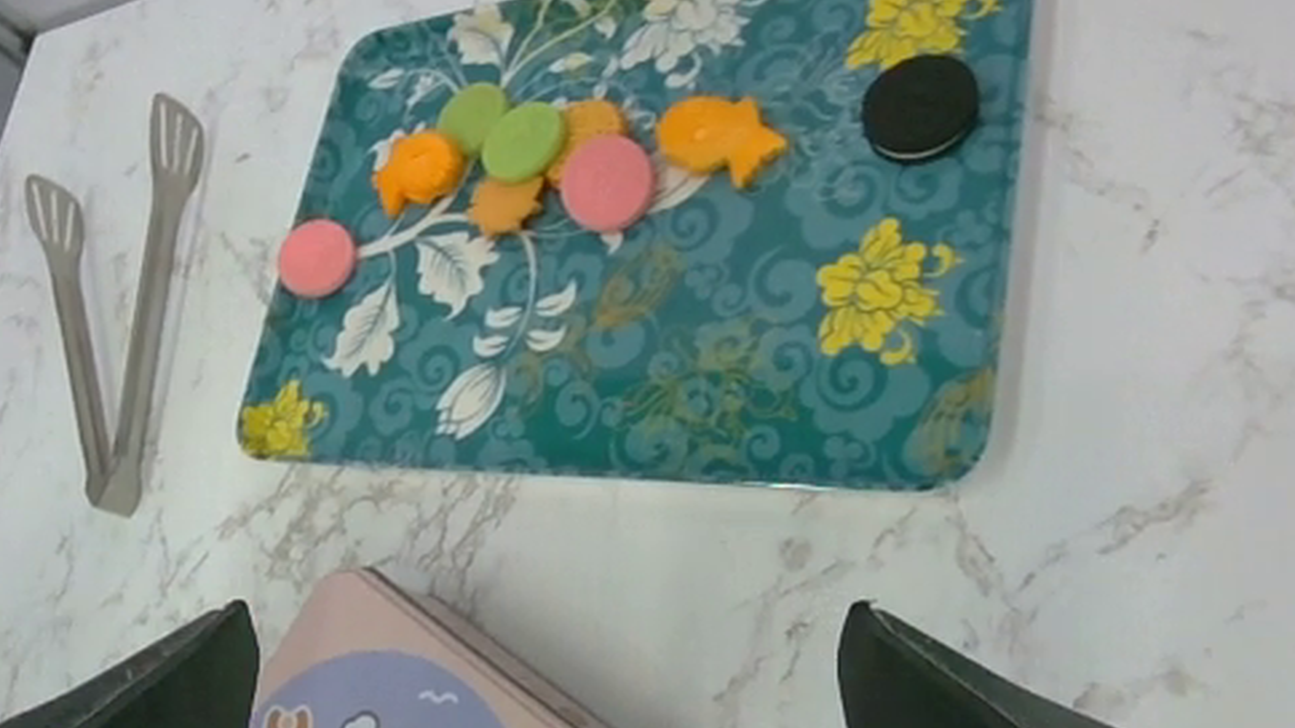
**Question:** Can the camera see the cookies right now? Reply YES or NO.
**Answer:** YES

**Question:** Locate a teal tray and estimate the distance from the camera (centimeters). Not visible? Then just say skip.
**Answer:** (774, 354), 43.3 cm

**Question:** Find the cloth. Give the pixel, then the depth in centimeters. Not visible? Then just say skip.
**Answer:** skip

